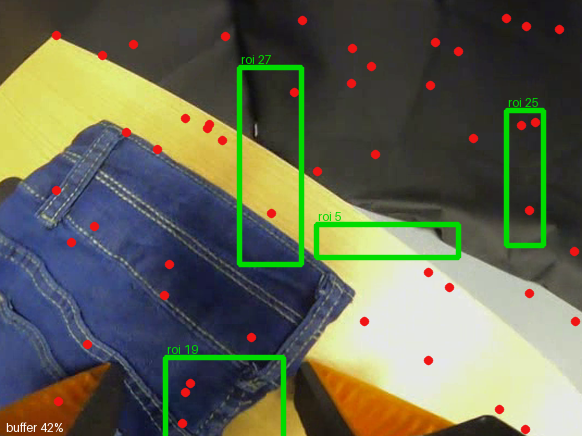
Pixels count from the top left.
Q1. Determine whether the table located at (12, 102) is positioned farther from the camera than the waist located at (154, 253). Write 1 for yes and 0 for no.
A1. 1

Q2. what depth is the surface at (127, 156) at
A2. approx. 15.0 cm

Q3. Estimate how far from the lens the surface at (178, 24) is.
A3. approx. 24.0 cm

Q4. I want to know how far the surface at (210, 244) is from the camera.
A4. approx. 14.7 cm

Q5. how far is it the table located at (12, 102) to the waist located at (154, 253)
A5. approx. 17.1 cm

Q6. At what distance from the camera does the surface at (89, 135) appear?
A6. approx. 15.1 cm

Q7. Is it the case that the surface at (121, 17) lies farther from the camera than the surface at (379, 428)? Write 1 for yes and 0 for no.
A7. 1

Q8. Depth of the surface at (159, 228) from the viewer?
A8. approx. 14.5 cm

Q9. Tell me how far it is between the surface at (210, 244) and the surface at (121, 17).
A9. approx. 19.4 cm

